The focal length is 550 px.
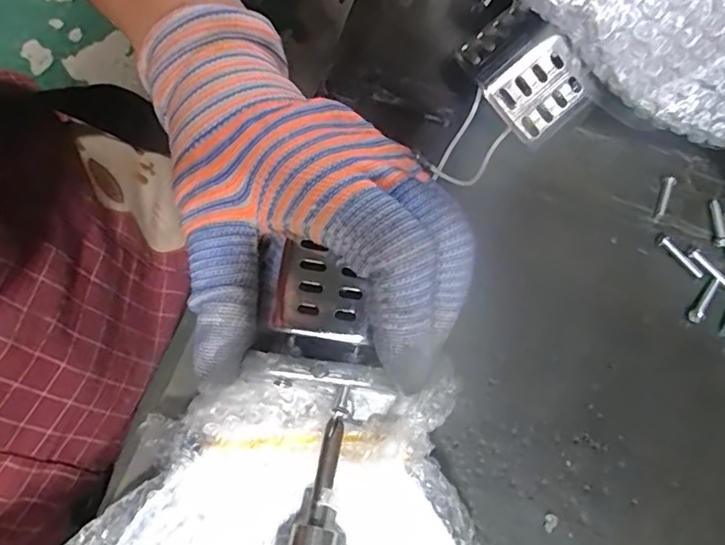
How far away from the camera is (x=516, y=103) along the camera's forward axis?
0.213m

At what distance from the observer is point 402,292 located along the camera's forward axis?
6.33 inches

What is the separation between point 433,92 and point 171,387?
182mm

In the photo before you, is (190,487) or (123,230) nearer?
(190,487)

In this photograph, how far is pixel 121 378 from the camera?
0.990 ft

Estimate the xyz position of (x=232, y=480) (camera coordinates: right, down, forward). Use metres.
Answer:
(-0.042, 0.067, 0.177)

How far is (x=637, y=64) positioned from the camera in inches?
7.00

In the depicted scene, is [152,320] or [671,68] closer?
[671,68]

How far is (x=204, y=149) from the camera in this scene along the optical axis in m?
0.187

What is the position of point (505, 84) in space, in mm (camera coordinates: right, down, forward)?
(55, -72, 210)

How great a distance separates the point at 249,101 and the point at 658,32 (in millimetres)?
133

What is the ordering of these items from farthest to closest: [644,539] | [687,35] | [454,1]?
[454,1], [644,539], [687,35]

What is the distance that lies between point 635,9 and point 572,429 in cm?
14.7

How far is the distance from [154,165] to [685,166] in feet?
1.032

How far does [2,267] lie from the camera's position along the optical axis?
23.8 cm

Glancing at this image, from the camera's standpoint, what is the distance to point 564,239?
240mm

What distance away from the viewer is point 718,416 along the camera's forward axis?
0.216 metres

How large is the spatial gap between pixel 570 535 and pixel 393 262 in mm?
124

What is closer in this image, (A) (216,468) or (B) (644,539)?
(A) (216,468)

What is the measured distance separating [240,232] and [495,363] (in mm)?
112

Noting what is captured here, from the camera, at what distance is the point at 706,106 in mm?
191

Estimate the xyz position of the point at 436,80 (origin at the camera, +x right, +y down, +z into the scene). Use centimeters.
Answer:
(3.7, -9.6, 27.4)

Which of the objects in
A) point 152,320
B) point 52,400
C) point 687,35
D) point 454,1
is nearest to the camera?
point 687,35
